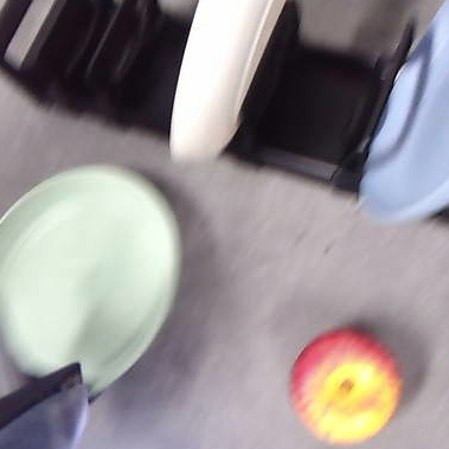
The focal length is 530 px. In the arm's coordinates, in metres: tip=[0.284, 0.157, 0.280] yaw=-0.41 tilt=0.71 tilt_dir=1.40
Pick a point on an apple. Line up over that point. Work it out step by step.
Apple: at (346, 385)
Spot straight below the gripper: (344, 424)
Offset right in the picture: about 0.006 m
Offset up in the picture: about 0.020 m
Picture right, in the arm's axes = (cos(yaw), sin(yaw)) = (cos(-0.41), sin(-0.41)) = (0.917, -0.399)
Picture up, in the arm's axes = (-sin(yaw), cos(yaw)) = (0.399, 0.917)
Move = offset right * picture right + offset up * picture up = 0.006 * (0.917, -0.399) + 0.020 * (0.399, 0.917) = (0.013, 0.016) m
New position = tip + move = (0.284, 0.157) + (0.013, 0.016) = (0.297, 0.173) m
Length of the move = sqrt(0.013^2 + 0.016^2) = 0.021 m
Lined up to begin with (within 0.02 m)? 0.021 >= 0.02, so no
